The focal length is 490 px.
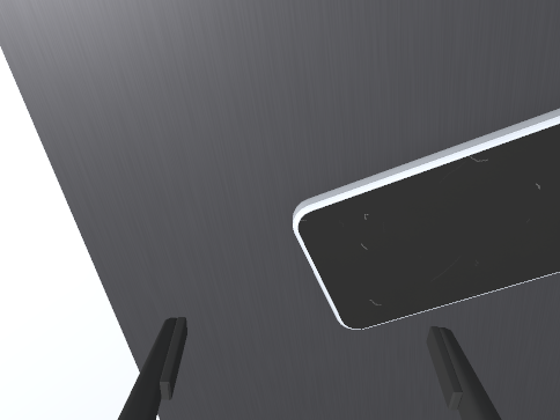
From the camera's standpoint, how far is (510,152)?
0.174 meters

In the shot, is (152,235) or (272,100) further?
(152,235)

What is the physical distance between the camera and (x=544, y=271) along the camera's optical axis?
0.664ft

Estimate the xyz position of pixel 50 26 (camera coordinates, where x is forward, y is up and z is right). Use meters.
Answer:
(0.161, 0.061, -0.076)

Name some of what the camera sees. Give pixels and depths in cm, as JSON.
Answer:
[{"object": "phone", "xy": [447, 223], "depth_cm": 19.1}]

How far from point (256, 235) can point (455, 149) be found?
0.279 ft

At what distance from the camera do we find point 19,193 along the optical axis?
0.196 meters

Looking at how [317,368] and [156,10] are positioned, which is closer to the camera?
[156,10]

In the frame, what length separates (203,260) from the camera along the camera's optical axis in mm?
212

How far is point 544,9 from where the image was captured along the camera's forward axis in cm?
15.7

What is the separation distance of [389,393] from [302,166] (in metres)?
0.142

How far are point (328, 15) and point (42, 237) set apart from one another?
0.482ft

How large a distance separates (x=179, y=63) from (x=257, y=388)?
17.0 centimetres

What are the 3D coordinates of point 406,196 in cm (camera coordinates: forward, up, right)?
(18.4, 0.5, 4.8)

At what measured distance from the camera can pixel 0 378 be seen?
255mm

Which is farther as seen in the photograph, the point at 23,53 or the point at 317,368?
the point at 317,368

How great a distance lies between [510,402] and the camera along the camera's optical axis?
259 millimetres

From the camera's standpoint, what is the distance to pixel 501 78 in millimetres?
169
